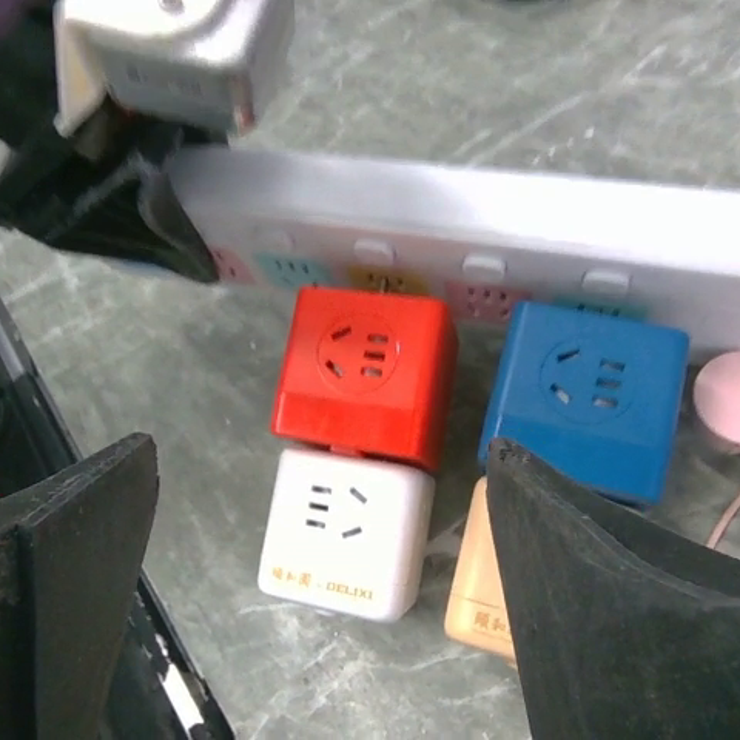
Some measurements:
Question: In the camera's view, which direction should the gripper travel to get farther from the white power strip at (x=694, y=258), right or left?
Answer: left

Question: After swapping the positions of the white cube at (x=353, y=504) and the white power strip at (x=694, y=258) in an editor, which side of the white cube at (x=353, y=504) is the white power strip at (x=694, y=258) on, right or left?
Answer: left

